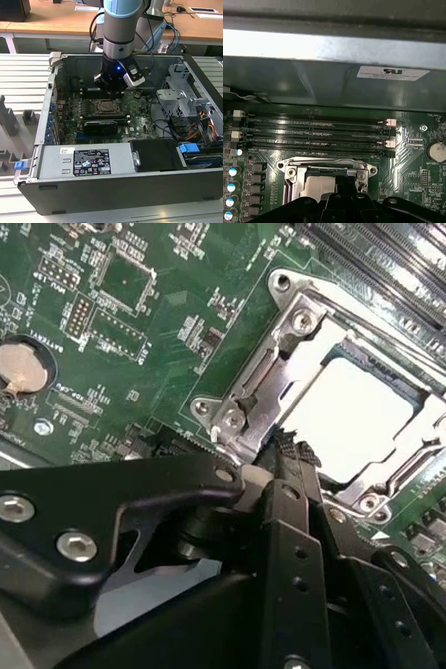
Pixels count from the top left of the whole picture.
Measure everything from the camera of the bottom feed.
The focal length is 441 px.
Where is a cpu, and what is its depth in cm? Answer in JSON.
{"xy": [351, 416], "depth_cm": 16.6}
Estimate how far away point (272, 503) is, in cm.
11.0
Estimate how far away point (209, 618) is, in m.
0.074
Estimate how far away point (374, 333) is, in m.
0.153
